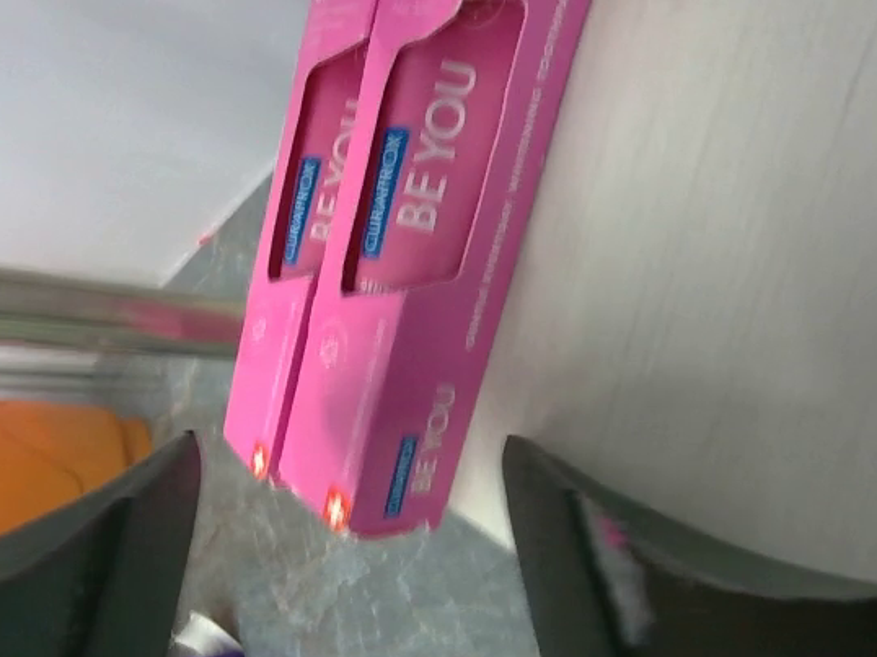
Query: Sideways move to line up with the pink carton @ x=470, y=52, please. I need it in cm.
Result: 2.7 cm to the right, more or less.
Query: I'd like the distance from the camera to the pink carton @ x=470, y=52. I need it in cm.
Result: Estimated at 14.1 cm.
